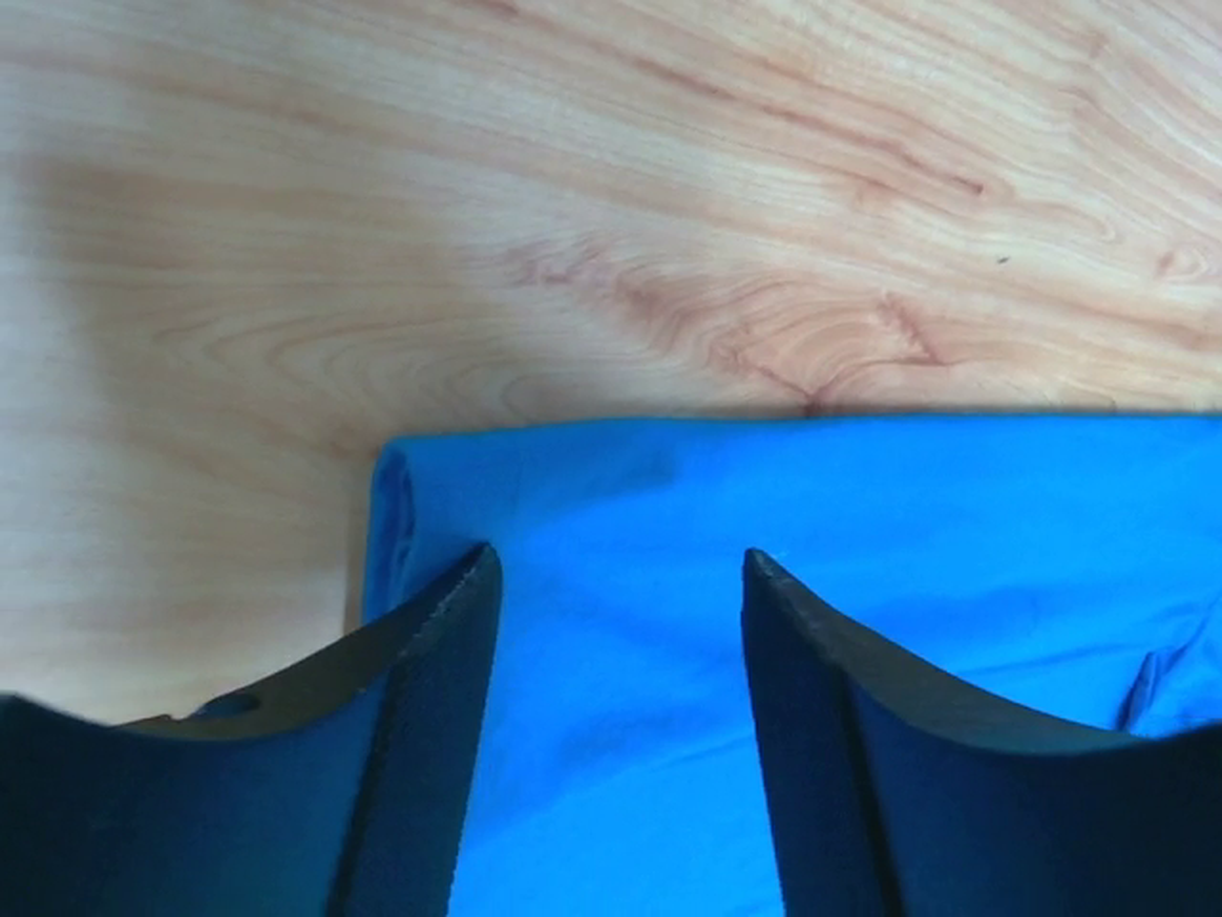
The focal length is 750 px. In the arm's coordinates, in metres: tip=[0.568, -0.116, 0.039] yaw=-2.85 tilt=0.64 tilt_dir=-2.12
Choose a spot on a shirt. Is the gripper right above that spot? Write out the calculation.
Shirt: at (821, 537)
Where the gripper would land: (582, 529)
Gap right in the image ≈ 0.072 m
Gap up in the image ≈ -0.024 m
Image right, in the arm's axes = (cos(yaw), sin(yaw)) = (cos(-2.85), sin(-2.85)) = (-0.958, -0.287)
Image up, in the arm's axes = (-sin(yaw), cos(yaw)) = (0.287, -0.958)
Move = gap right × image right + gap up × image up = 0.072 × (-0.958, -0.287) + (-0.024) × (0.287, -0.958) = (-0.076, 0.002) m
New position = tip + move = (0.568, -0.116) + (-0.076, 0.002) = (0.492, -0.114) m
Distance to move = √((-0.076)² + 0.002²) = 0.076 m
Lined up (within 0.02 m)? 0.076 ≥ 0.02, so no
